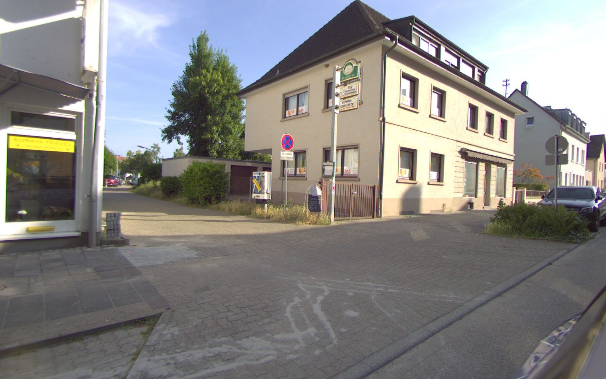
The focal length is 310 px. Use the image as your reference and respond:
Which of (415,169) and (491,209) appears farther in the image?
(491,209)

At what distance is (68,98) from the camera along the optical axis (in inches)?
230

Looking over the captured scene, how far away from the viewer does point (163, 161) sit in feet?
83.5

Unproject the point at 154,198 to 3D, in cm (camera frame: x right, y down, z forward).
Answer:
(-916, 77, 1993)

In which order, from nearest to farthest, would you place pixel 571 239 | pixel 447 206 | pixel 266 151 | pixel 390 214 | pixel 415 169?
pixel 571 239, pixel 390 214, pixel 415 169, pixel 447 206, pixel 266 151

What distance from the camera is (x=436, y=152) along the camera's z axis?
15583mm

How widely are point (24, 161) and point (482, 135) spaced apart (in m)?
21.2

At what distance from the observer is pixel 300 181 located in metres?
16.5

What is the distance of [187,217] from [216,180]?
16.6ft

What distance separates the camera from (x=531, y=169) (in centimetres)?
2999

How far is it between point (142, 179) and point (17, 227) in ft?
104

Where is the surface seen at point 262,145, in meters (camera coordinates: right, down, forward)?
(-2.25, -2.43, 19.46)

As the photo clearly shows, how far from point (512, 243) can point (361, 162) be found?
6406 millimetres

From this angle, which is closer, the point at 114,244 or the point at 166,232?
the point at 114,244

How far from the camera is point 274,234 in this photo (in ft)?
27.5

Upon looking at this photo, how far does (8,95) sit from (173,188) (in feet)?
48.6

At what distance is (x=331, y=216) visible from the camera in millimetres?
12344

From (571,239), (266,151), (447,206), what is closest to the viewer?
(571,239)

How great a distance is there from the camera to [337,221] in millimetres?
10825

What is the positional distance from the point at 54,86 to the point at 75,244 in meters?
2.79

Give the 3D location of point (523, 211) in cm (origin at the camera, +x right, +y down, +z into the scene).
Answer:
(776, 84, 1082)

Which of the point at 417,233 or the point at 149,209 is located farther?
the point at 149,209

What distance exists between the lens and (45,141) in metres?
5.72
